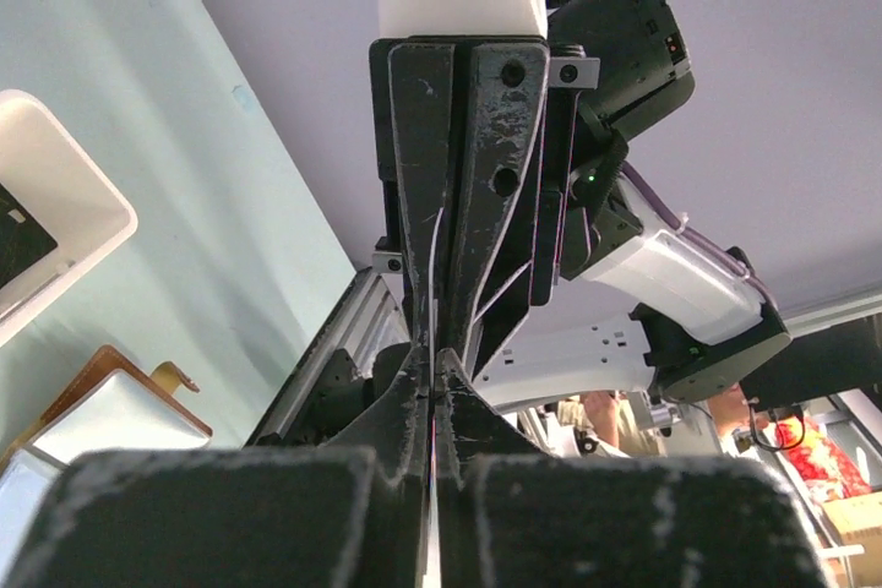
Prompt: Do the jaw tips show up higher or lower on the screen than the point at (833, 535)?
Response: Higher

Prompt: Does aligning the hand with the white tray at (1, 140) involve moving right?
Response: No

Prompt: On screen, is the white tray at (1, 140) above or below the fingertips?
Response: Above

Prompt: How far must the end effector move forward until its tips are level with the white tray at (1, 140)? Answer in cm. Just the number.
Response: 18.7

